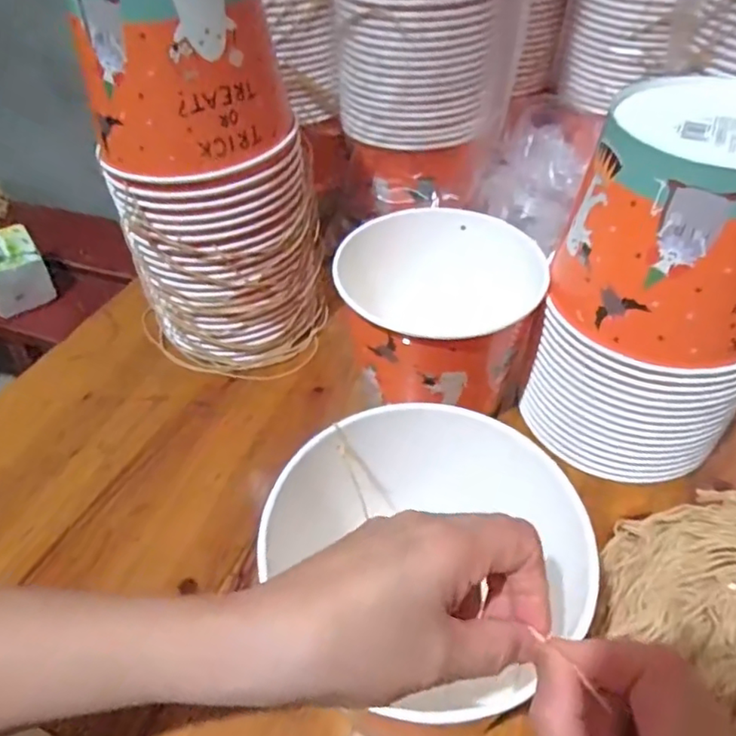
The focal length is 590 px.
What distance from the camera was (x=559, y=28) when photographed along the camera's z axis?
25.15 inches

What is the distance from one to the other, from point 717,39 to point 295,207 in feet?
1.24

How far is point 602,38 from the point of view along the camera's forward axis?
2.011ft

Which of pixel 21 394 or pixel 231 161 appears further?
pixel 21 394

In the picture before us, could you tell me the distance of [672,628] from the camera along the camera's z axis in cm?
35.4

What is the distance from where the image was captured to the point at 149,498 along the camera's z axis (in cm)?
47.6

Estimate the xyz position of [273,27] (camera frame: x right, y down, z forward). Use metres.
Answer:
(-0.095, -0.343, 0.578)

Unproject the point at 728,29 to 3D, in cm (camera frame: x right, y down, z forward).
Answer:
(29.1, -27.4, 46.7)

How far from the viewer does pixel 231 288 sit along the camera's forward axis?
522mm

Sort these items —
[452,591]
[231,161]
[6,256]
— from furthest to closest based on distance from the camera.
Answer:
[6,256], [231,161], [452,591]

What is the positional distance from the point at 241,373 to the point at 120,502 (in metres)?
0.16

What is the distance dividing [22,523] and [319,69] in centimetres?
52.0

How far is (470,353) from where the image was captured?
44.3cm

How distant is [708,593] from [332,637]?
271 mm

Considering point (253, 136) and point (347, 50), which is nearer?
point (253, 136)

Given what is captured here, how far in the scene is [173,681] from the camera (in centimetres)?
21.4

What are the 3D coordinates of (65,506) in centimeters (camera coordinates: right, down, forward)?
(-24.2, 11.0, 47.1)

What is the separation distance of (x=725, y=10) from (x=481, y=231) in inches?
10.20

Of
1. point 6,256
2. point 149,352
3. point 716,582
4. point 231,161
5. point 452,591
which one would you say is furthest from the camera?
point 6,256

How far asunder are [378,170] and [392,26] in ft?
0.47

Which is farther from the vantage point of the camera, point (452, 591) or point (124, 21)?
point (124, 21)

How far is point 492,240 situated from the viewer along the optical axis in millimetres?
521

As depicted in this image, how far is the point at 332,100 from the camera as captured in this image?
0.65 meters
